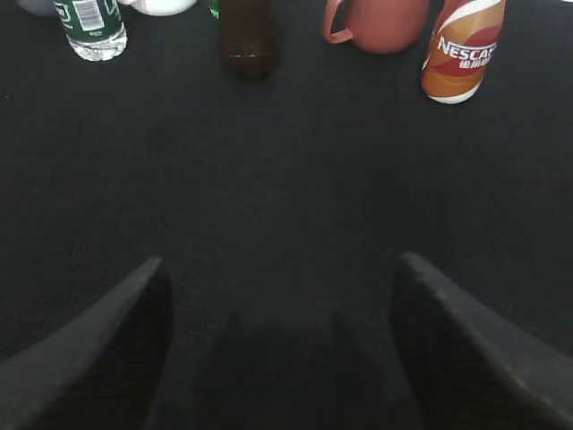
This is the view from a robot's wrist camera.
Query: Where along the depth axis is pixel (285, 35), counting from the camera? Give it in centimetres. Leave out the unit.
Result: 33.3
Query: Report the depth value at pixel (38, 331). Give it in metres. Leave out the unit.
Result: 0.199
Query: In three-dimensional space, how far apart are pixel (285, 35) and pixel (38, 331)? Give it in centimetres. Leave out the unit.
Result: 25.2
